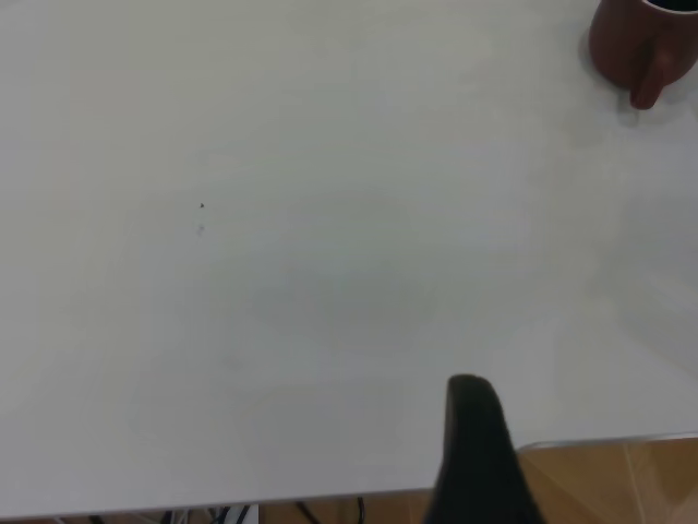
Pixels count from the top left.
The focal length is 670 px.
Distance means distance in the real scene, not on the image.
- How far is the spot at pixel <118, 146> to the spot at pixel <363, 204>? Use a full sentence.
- The Euclidean distance from the spot at pixel <118, 146> to the spot at pixel <363, 204> measures 224 mm.
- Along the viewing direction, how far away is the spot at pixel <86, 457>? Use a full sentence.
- The spot at pixel <86, 457> lies at roughly 478 mm from the camera.
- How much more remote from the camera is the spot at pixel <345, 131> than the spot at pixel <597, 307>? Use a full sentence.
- The extra depth of the spot at pixel <345, 131> over the spot at pixel <597, 307> is 78 mm.
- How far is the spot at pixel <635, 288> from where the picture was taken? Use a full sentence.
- The spot at pixel <635, 288> is at a depth of 514 mm.
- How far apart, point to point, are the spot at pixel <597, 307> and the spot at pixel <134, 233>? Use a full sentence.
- The distance of the spot at pixel <597, 307> from the spot at pixel <134, 233> is about 372 mm.
